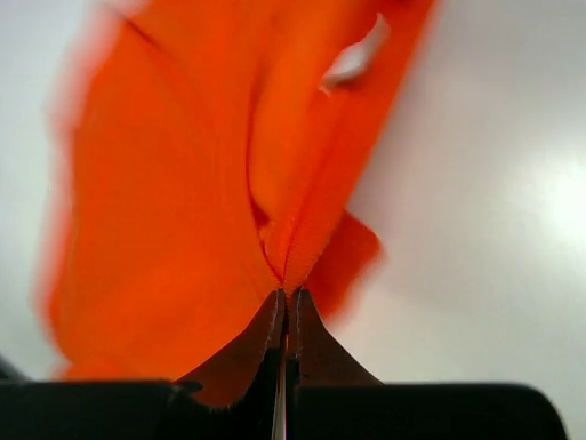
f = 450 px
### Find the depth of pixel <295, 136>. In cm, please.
26.6 cm

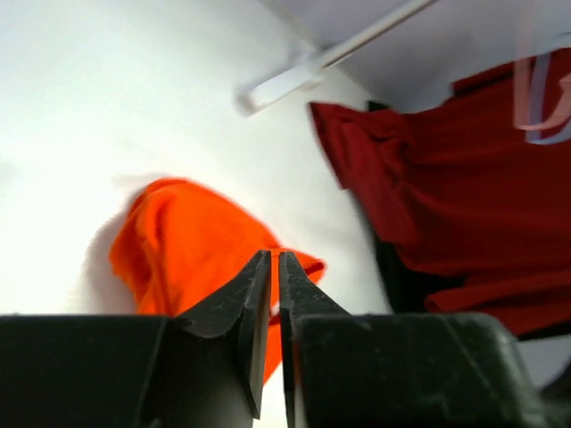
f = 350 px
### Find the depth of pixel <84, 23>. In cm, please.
33.1 cm

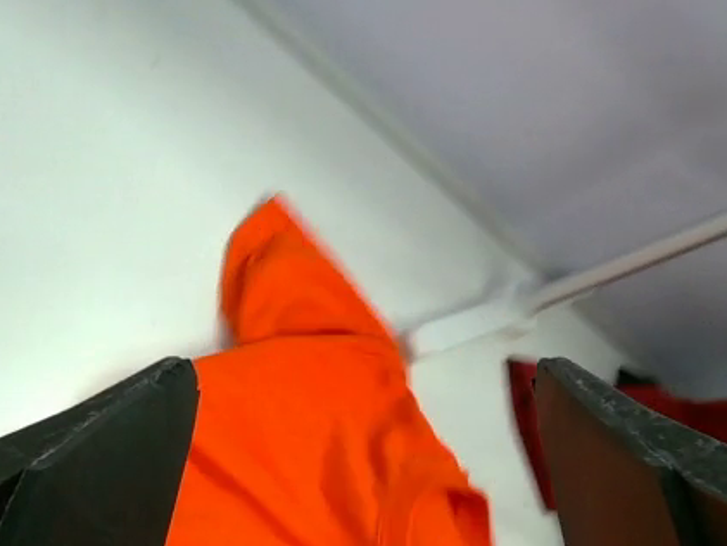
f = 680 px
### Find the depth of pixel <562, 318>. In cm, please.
79.7 cm

